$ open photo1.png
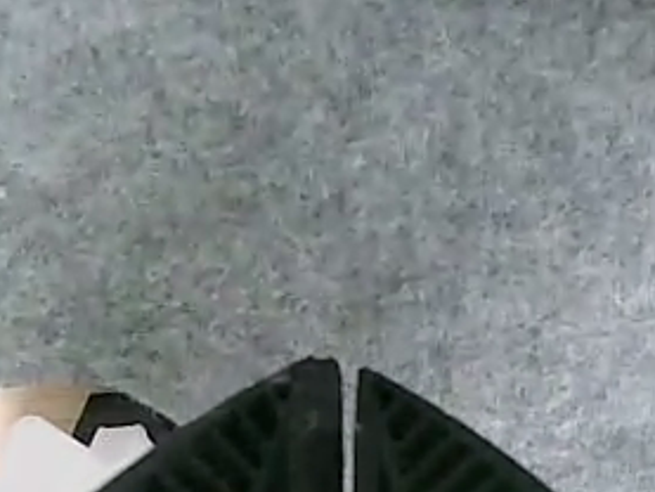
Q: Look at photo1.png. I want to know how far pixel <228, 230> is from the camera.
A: 21.9cm.
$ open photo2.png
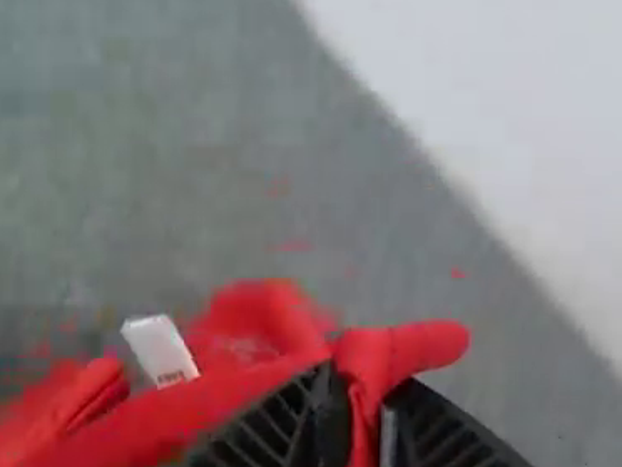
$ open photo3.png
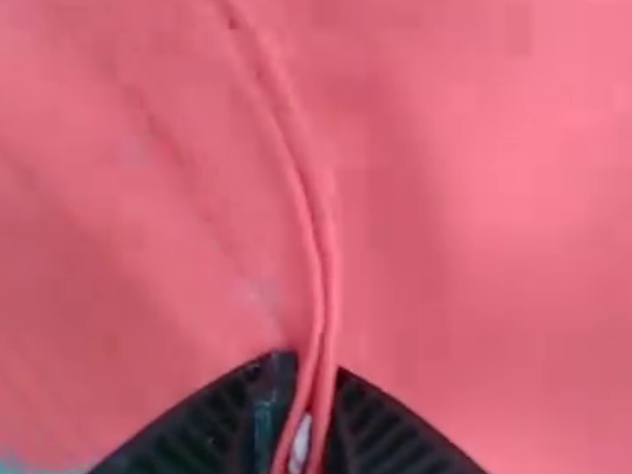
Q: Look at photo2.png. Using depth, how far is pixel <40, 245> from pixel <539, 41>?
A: 30.4cm.
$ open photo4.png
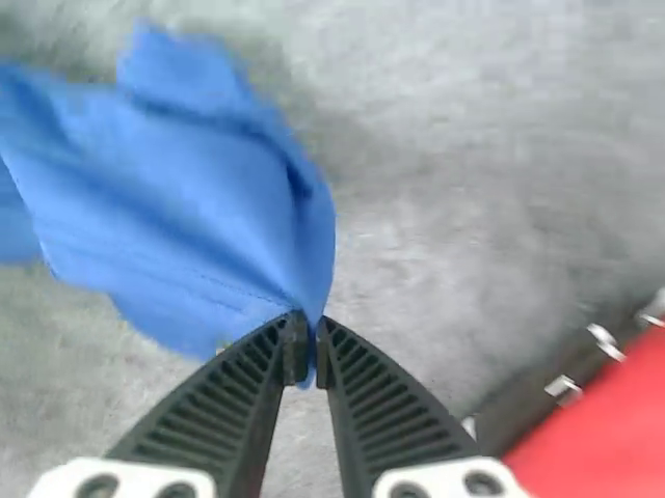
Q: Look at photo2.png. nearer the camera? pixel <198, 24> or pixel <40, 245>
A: Pixel <40, 245>.
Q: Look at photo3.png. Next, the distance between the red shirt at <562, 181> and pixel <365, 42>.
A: 4.5cm.
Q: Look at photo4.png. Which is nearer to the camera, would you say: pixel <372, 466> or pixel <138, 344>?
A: Pixel <372, 466>.
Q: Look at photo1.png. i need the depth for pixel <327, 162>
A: 21.4cm.
